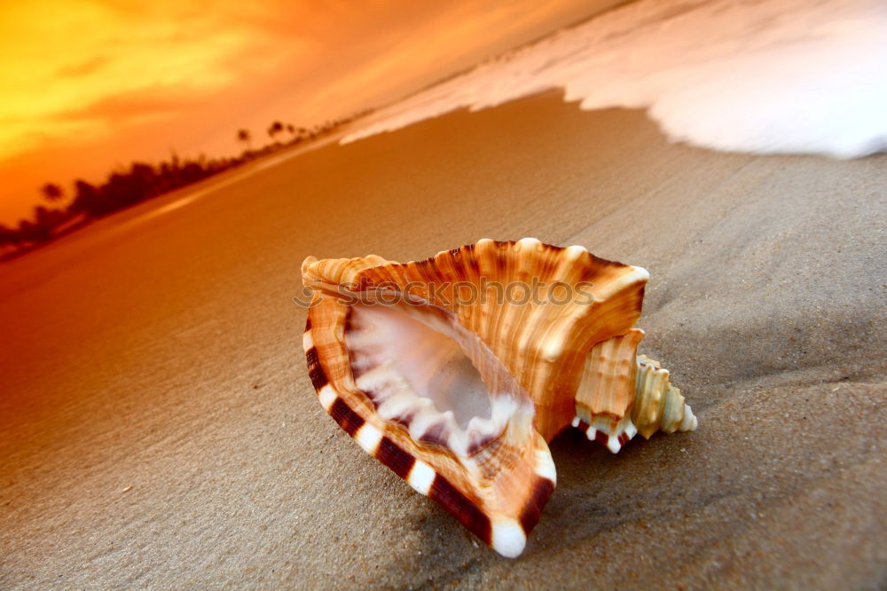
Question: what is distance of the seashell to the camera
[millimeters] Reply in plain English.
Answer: I'd say 205 mm.

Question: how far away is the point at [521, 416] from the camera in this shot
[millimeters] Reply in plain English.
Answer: Somewhere near 191 mm.

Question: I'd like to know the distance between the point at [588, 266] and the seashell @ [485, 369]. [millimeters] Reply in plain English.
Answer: Best guess: 56 mm.

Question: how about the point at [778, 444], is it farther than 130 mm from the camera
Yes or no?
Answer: yes

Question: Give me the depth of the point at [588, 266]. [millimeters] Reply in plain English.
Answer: Maybe 180 mm.

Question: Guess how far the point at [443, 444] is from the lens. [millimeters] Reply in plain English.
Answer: It's about 192 mm away.

